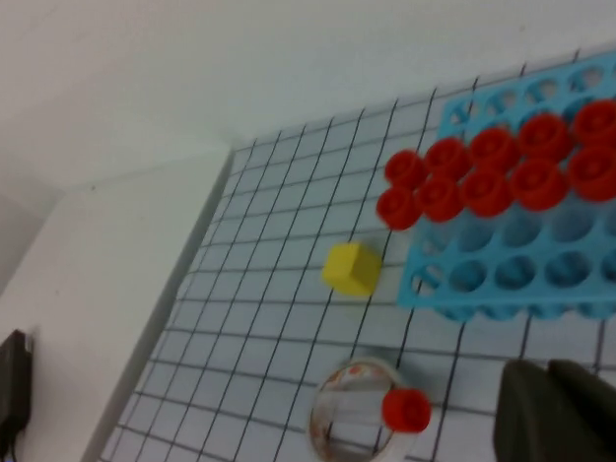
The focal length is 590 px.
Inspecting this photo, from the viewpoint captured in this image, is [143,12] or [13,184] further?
[13,184]

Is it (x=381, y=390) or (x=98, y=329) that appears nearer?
(x=381, y=390)

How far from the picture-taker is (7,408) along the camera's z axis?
727 millimetres

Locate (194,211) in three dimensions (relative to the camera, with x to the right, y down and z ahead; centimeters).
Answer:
(-14.4, -2.5, 75.3)

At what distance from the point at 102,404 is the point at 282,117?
384 millimetres

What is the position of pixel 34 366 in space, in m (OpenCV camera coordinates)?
(-0.367, 0.183, 0.799)

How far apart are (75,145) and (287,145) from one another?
405 millimetres

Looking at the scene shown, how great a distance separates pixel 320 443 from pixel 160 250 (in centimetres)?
38.9

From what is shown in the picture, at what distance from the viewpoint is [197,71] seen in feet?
2.222

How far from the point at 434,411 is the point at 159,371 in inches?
12.91

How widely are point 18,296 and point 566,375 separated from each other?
1005 mm

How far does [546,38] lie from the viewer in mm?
503

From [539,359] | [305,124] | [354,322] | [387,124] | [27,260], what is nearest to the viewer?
[539,359]

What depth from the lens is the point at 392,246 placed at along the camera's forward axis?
1.679 ft

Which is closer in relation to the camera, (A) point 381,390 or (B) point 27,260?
(A) point 381,390

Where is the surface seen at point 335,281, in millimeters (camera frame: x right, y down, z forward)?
(23, 42, 500)

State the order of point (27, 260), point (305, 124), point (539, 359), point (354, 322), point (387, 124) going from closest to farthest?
1. point (539, 359)
2. point (354, 322)
3. point (387, 124)
4. point (305, 124)
5. point (27, 260)

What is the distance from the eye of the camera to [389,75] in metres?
0.594

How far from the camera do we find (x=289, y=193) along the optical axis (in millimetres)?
647

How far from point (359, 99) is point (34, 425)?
546 mm

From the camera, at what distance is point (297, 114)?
0.690 meters

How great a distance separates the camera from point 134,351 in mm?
676

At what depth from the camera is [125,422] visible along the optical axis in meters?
0.626
